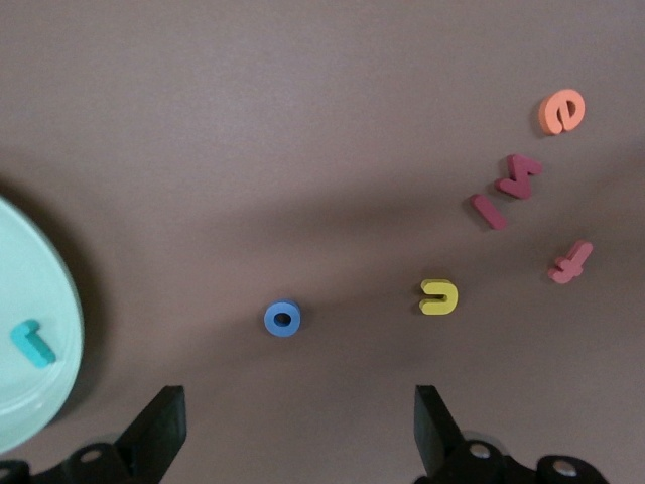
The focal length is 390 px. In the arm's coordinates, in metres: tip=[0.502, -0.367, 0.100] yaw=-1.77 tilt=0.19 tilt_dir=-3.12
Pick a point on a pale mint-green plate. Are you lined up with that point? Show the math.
Pale mint-green plate: at (36, 284)
Spot straight below the gripper: (303, 296)
Error right in the image ≈ -0.170 m
Error up in the image ≈ 0.019 m
Image right, in the arm's axes = (cos(yaw), sin(yaw)) = (cos(-1.77), sin(-1.77)) = (-0.198, -0.980)
Image up, in the arm's axes = (-sin(yaw), cos(yaw)) = (0.980, -0.198)
Move = error right × image right + error up × image up = -0.170 × (-0.198, -0.980) + 0.019 × (0.980, -0.198) = (0.052, 0.163) m
New position = tip + move = (0.502, -0.367) + (0.052, 0.163) = (0.554, -0.204) m
Length of the move = √(0.052² + 0.163²) = 0.171 m
Lined up (within 0.02 m)? 0.171 ≥ 0.02, so no
